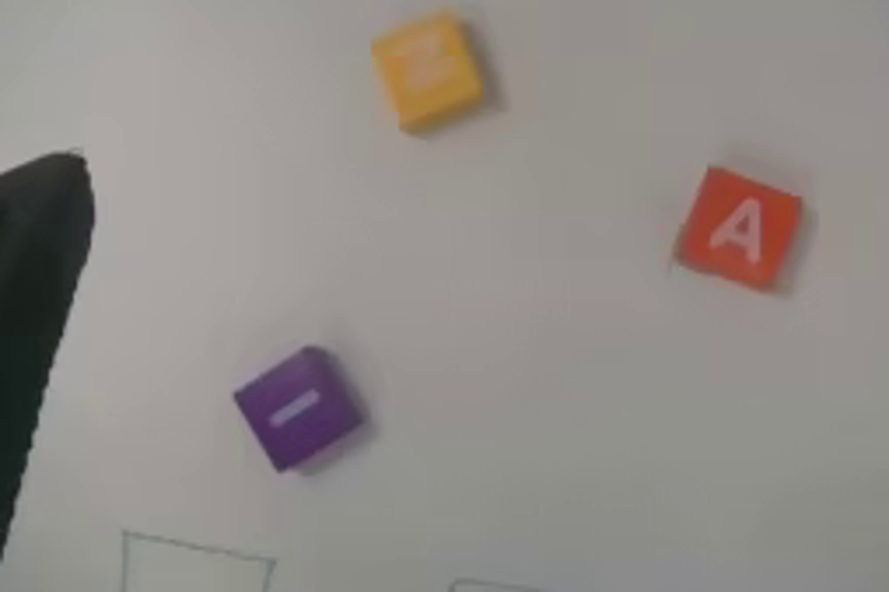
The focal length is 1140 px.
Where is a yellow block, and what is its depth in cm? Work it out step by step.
Location: (421, 57)
Edges: (412, 27), (448, 118)
Span in the image = sqrt((448 - 412)^2 + (118 - 27)^2) = 98 px
Actual span: about 3.2 cm
Distance = focal length * actual span / span in the image = 1140 * 3.2 / 98 = 37.2 cm
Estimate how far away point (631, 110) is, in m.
0.367
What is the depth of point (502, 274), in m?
0.368
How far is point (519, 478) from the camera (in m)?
0.361
